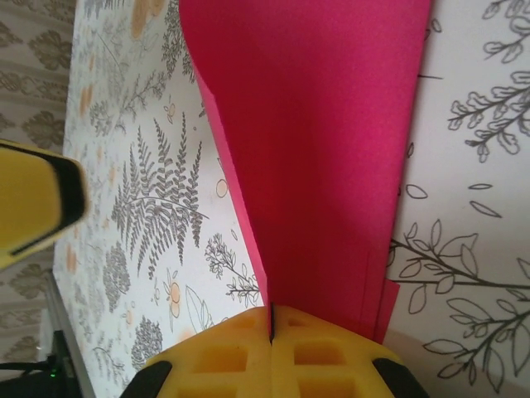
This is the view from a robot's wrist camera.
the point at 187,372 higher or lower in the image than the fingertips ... Lower
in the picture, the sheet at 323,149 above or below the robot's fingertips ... Above
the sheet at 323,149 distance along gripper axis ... 16 millimetres
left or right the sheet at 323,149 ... Right
